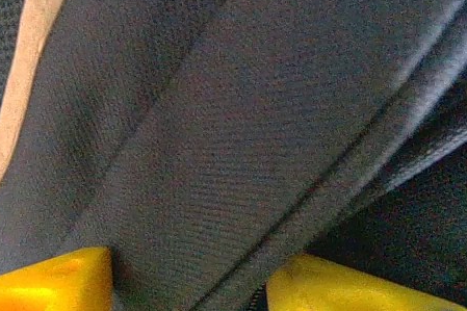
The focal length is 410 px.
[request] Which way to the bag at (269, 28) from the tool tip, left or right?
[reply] Hmm, right.
